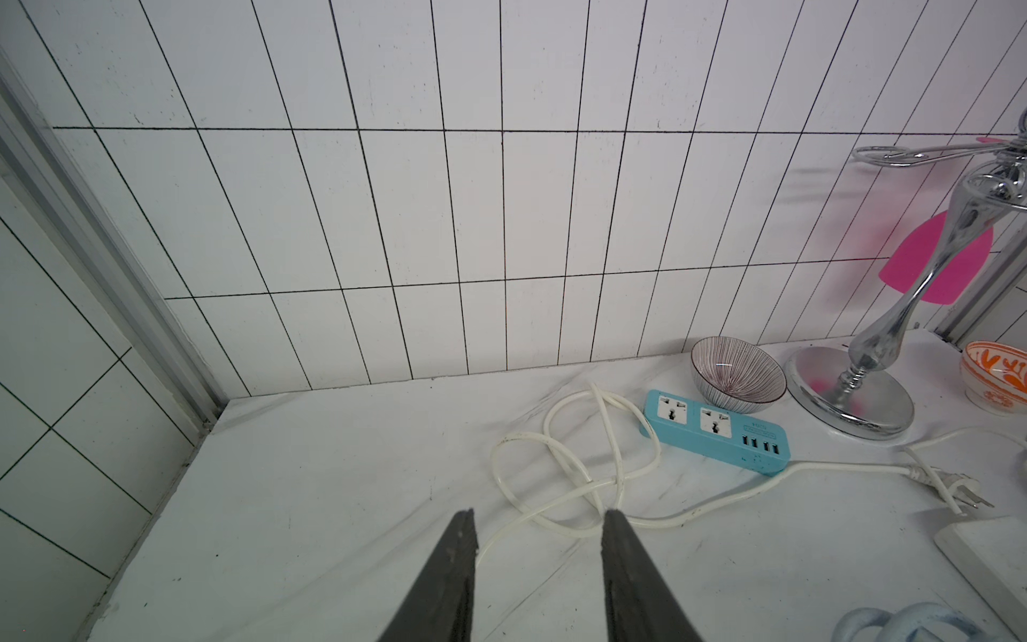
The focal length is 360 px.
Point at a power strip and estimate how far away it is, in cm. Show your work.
Position in the image: (697, 426)
Opposite edges: (709, 457), (724, 410)
Span in the image = √((724 - 709)² + (457 - 410)²) = 49 px
Actual span ≈ 5.5 cm
Depth = focal length · actual span / span in the image = 360 · 5.5 / 49 = 40.4 cm
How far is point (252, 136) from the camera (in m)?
0.312
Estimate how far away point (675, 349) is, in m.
0.564
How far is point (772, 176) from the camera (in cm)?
42.7
